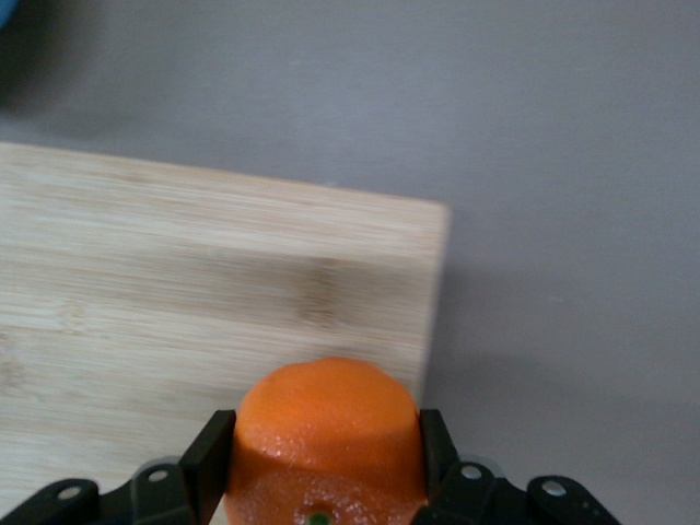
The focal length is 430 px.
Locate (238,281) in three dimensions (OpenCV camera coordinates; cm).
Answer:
(-5.7, 0.7, 20.9)

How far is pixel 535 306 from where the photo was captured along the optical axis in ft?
0.748

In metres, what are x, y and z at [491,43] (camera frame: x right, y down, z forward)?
(0.068, -0.111, 0.208)

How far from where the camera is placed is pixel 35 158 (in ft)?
0.652

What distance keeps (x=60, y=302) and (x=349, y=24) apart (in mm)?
198

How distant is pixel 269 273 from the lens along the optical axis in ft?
0.686

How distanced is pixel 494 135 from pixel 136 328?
206 mm

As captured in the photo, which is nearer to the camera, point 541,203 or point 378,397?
point 378,397

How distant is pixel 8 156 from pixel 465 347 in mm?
245

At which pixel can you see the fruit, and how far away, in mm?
(325, 443), 133 mm

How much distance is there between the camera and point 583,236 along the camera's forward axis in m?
0.223

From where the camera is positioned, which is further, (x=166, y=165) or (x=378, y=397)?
(x=166, y=165)

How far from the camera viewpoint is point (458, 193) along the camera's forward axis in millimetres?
219

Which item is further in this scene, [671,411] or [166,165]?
[671,411]

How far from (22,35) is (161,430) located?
207 millimetres

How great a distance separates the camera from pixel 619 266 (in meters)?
0.226

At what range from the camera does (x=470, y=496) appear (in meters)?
0.101

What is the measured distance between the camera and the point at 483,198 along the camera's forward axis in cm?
21.9
